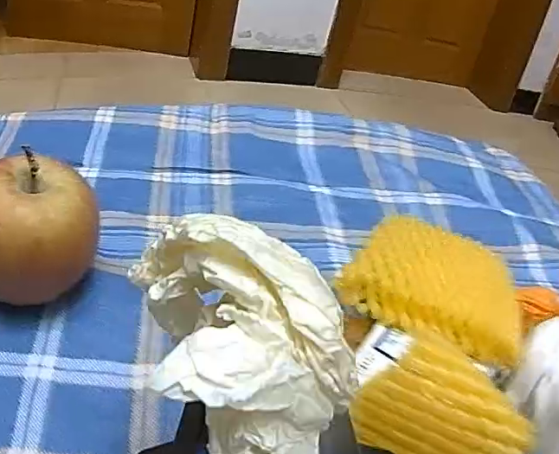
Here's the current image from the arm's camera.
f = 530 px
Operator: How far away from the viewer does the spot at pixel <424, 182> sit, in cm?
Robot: 39.1 centimetres
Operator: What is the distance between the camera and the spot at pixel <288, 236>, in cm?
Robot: 31.0 centimetres
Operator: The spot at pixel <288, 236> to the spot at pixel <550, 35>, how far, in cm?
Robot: 234.0 centimetres
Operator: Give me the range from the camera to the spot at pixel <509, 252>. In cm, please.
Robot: 34.8 centimetres
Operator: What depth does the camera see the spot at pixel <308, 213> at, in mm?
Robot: 332 millimetres
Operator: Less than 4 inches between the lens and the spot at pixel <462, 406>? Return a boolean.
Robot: false
